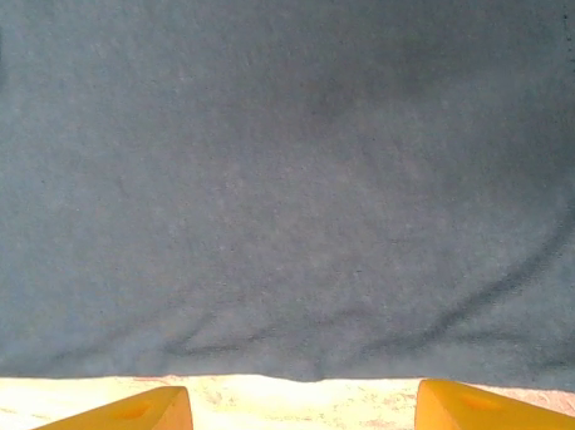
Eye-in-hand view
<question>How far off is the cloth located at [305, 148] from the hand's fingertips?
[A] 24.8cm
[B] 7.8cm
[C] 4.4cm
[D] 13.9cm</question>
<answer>[B]</answer>
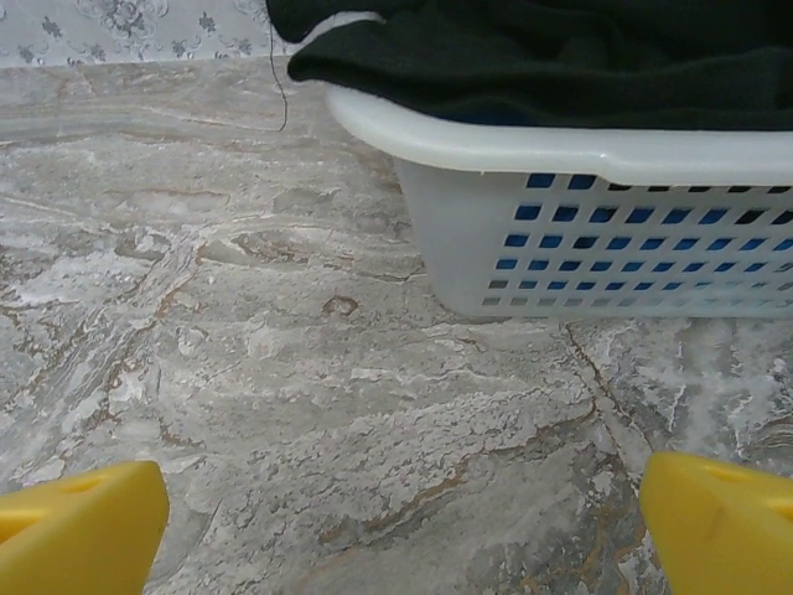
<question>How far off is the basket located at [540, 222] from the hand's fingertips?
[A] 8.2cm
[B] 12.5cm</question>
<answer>[A]</answer>
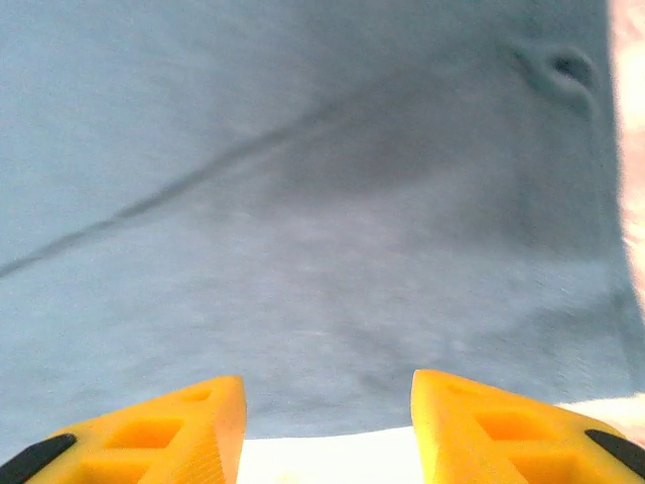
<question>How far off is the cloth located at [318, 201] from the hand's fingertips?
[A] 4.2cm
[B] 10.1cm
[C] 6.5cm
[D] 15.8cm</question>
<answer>[C]</answer>
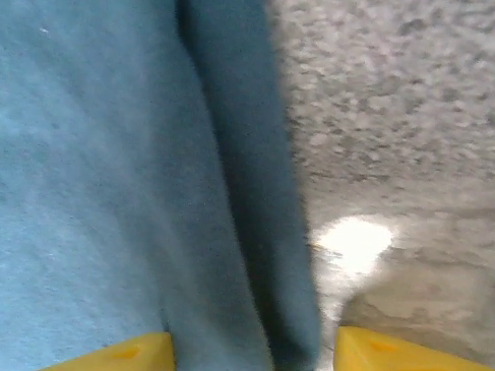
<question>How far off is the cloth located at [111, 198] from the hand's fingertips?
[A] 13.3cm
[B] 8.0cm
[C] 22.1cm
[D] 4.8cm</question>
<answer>[D]</answer>
